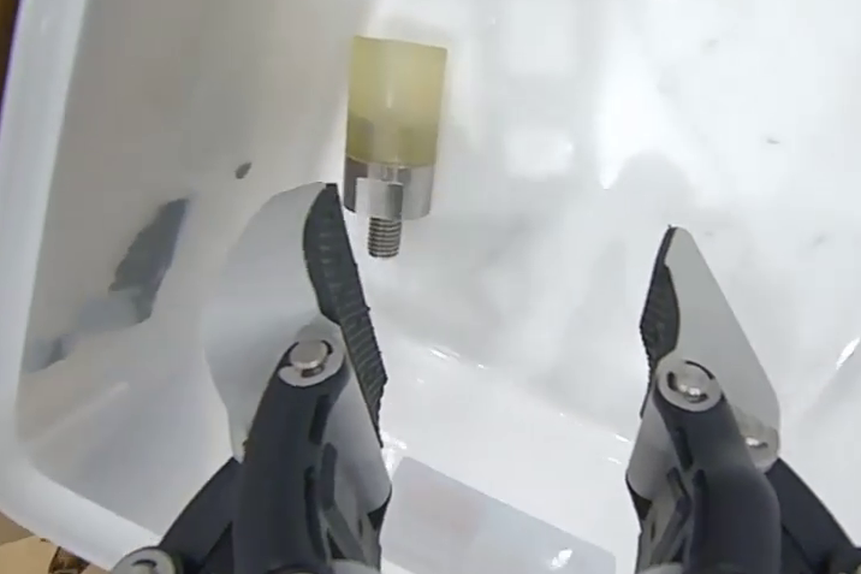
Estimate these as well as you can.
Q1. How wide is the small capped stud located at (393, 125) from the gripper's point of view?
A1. 24 mm

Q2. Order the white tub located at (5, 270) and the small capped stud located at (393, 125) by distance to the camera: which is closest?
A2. the white tub

